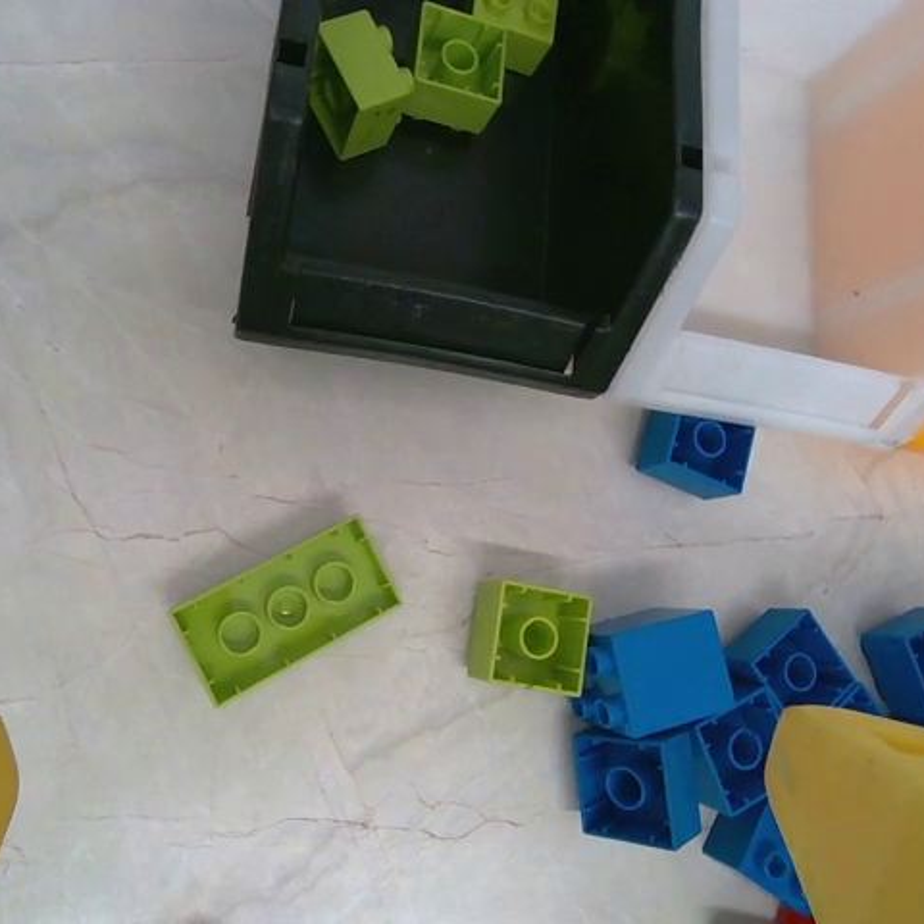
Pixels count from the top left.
To slip past the long lime brick at (x=285, y=609) without contact, should the gripper travel along the left or right part of the frame?

Right

Which side of the frame, left or right, would you cut away to lose the small lime brick at (x=528, y=638) while keeping the long lime brick at (x=285, y=609)?

Right

Would the white bin at (x=780, y=378) be on the right or left hand side of a person looking over the camera's shoulder?

Right

